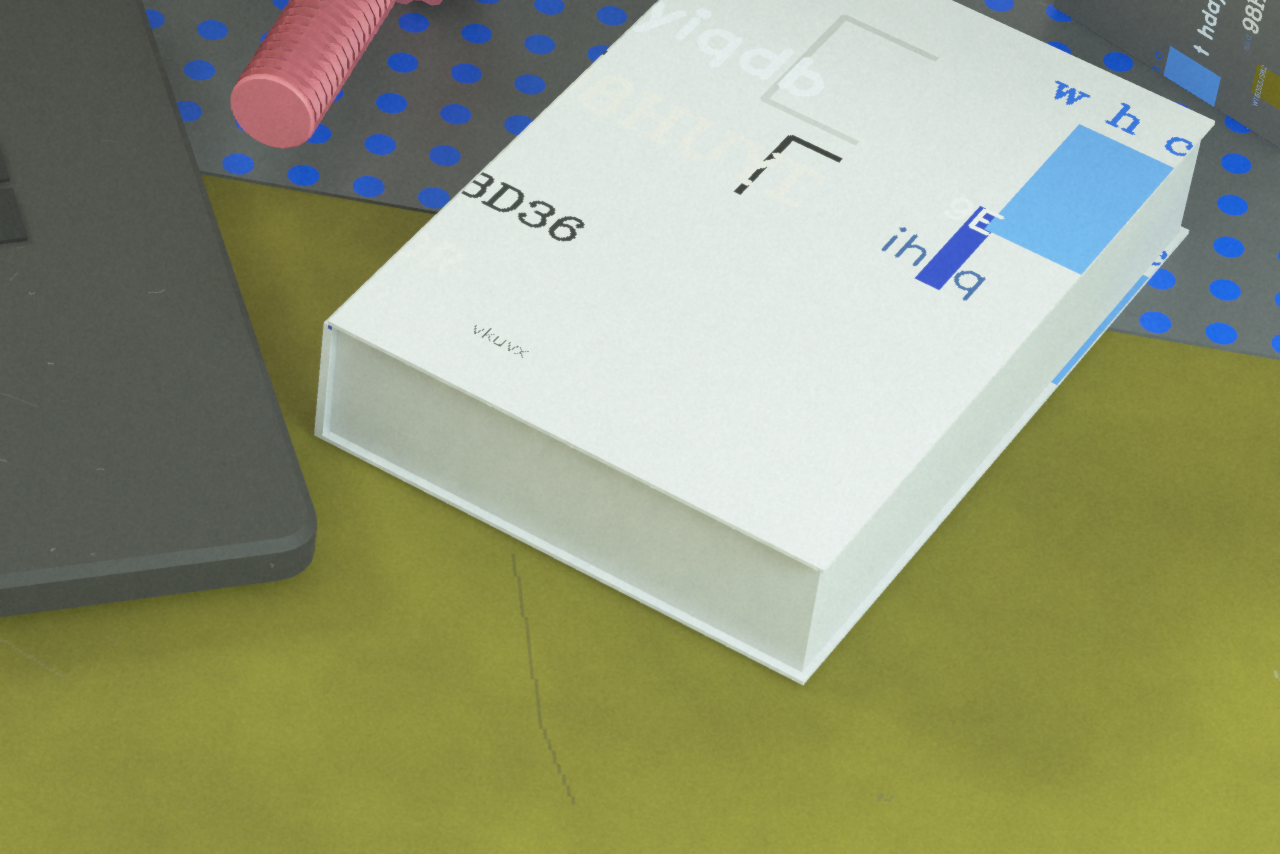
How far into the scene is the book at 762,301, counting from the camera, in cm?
107.5 centimetres.
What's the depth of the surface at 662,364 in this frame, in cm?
105.9 centimetres.
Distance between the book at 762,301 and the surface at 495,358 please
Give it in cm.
5.9 centimetres.
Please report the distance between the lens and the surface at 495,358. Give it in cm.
105.5 centimetres.
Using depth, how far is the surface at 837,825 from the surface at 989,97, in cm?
19.0 centimetres.
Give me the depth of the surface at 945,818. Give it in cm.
102.3 centimetres.
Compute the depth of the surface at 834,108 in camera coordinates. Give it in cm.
112.3 centimetres.
